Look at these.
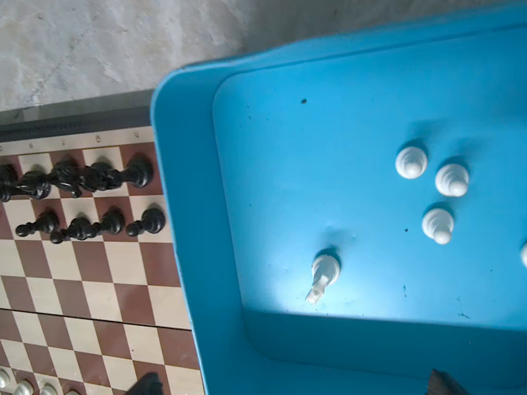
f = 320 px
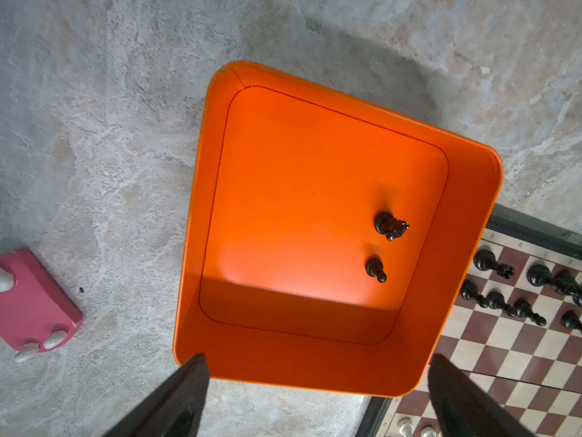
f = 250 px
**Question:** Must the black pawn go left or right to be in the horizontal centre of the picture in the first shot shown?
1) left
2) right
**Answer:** 2

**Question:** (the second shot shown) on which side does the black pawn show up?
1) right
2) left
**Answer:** 1

